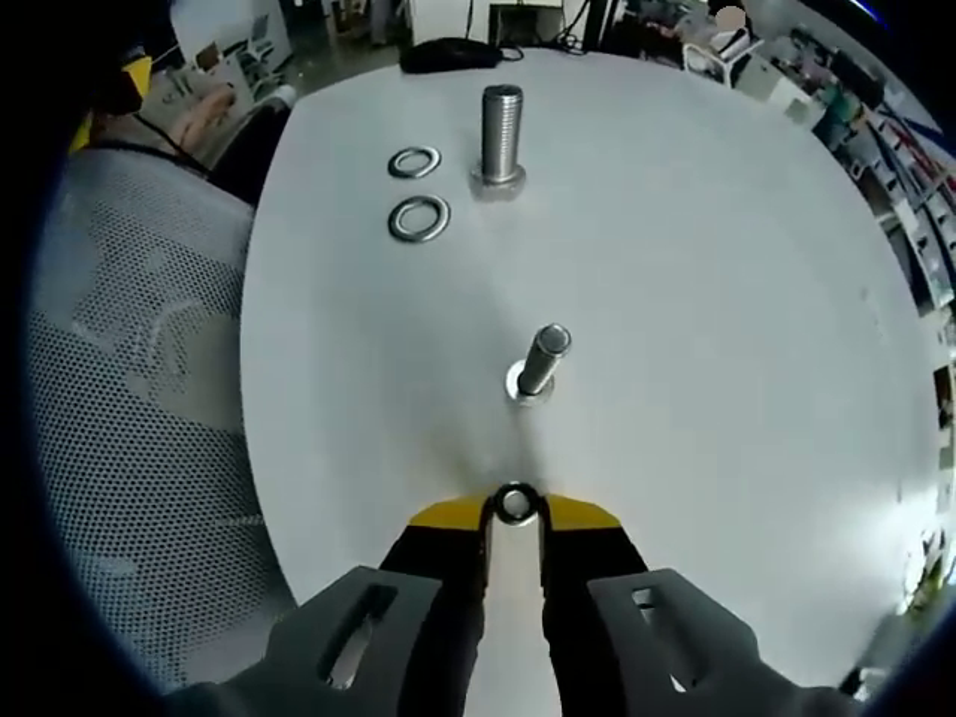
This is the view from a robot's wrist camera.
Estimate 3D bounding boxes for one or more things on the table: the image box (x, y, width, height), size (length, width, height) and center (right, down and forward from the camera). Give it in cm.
silver metal bolt: [517, 324, 55, 72]; [1.0, 0.9, 6.2]; [1.9, 0.5, 10.6] cm

